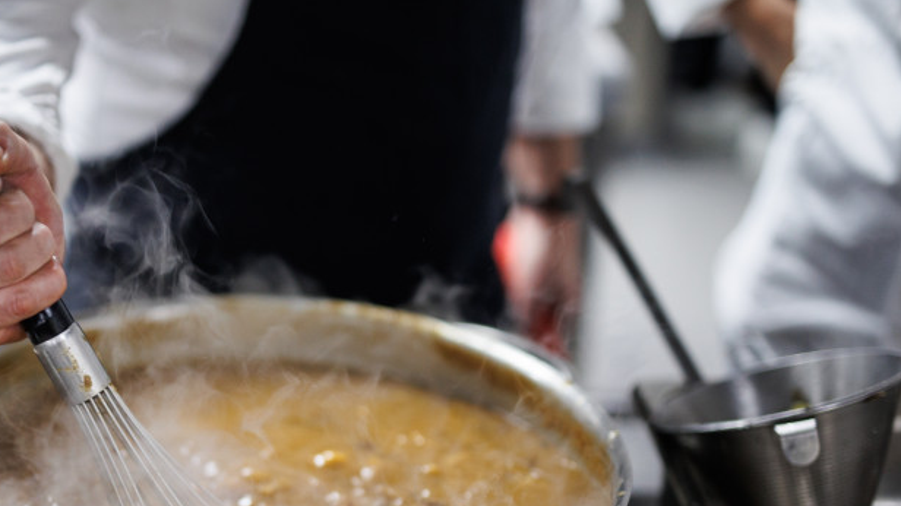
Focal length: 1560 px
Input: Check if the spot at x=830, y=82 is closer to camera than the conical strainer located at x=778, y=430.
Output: no
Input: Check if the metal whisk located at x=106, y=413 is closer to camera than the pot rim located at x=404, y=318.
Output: yes
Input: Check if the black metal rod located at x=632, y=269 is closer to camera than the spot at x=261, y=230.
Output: yes
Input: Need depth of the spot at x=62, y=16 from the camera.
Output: 102.4 cm
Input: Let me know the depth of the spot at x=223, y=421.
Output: 101.1 cm
